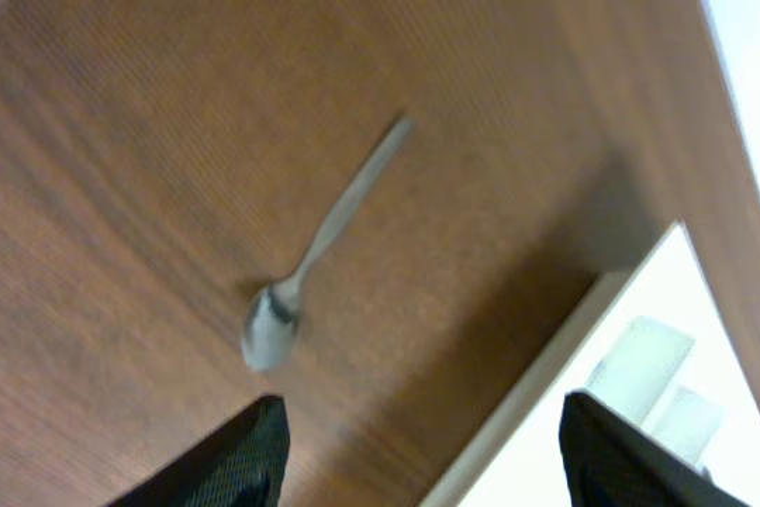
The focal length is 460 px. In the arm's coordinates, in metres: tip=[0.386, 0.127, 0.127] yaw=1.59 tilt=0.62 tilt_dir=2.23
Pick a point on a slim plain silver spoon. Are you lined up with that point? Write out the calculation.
Slim plain silver spoon: at (272, 321)
Going straight down, the gripper lands at: (279, 300)
Error right in the picture ≈ -0.003 m
Error up in the picture ≈ -0.010 m
Picture right, in the arm's axes = (cos(yaw), sin(yaw)) = (cos(1.59), sin(1.59)) = (-0.019, 1.000)
Picture up, in the arm's axes = (-sin(yaw), cos(yaw)) = (-1.000, -0.019)
Move = error right × picture right + error up × picture up = -0.003 × (-0.019, 1.000) + (-0.010) × (-1.000, -0.019) = (0.010, -0.003) m
Goal = tip + move = (0.386, 0.127) + (0.010, -0.003) = (0.396, 0.124) m
Length of the move = √(0.010² + (-0.003)²) = 0.010 m
Lined up (within 0.02 m)? 0.010 < 0.02, so yes
